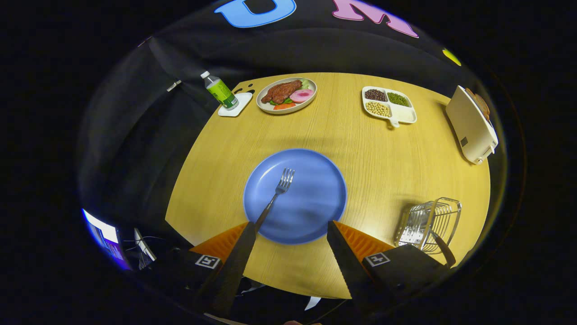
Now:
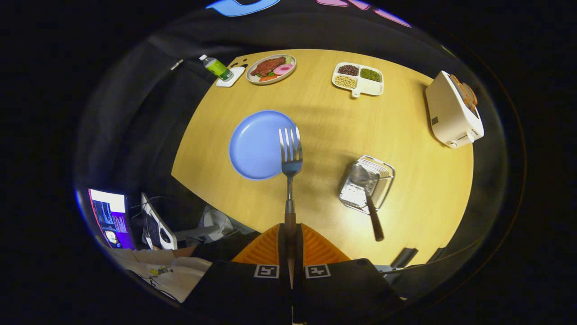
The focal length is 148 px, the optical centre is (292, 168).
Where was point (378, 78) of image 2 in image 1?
[407, 103]
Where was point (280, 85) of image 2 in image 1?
[302, 115]
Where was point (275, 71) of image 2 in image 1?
[292, 97]
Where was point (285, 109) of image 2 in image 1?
[315, 146]
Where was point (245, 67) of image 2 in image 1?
[252, 93]
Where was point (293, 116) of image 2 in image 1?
[329, 155]
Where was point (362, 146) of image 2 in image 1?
[413, 184]
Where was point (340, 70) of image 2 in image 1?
[367, 96]
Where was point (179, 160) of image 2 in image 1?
[173, 208]
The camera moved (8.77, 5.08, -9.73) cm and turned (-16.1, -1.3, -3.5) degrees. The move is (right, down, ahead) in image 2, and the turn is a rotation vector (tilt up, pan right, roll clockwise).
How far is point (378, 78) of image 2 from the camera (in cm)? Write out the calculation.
Same point in image 1: (407, 103)
Lens distortion: too large to triangulate
Depth ≈ 32.1 cm
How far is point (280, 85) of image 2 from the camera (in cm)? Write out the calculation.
Same point in image 1: (302, 115)
Lens distortion: too large to triangulate
Depth ≈ 42.4 cm
